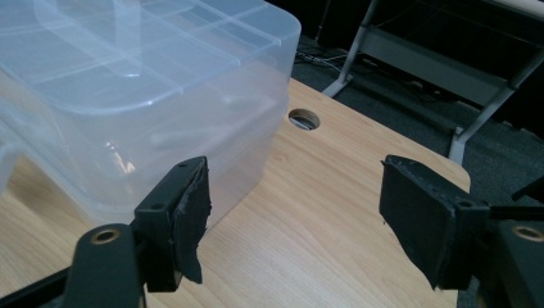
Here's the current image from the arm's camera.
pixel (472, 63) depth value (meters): 1.6
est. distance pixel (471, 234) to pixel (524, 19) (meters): 1.1
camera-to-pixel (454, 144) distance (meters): 1.5
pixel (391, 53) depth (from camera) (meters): 1.5
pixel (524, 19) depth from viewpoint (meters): 0.8
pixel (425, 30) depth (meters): 1.6
